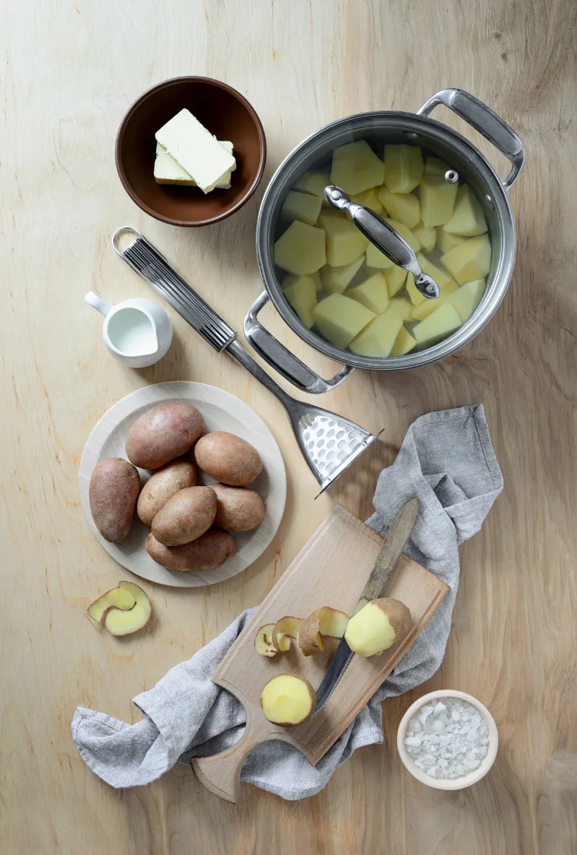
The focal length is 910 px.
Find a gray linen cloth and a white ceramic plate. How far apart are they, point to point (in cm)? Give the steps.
Gray linen cloth: pixel (219, 716), depth ≈ 91.7 cm
White ceramic plate: pixel (214, 419), depth ≈ 93.0 cm
Gap in the image plane ≈ 29.9 cm
Depth gap = 93.0 − 91.7 = 1.3 cm
Straight-line distance = √(gap in the image plane² + depth gap²) = √(29.9² + 1.3²) = 29.9 cm
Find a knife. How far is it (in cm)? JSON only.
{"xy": [371, 593], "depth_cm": 89.6}
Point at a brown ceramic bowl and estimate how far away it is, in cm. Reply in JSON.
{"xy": [217, 121], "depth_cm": 88.9}
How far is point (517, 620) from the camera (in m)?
0.941
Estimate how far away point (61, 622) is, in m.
0.945
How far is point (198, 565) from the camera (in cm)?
90.1
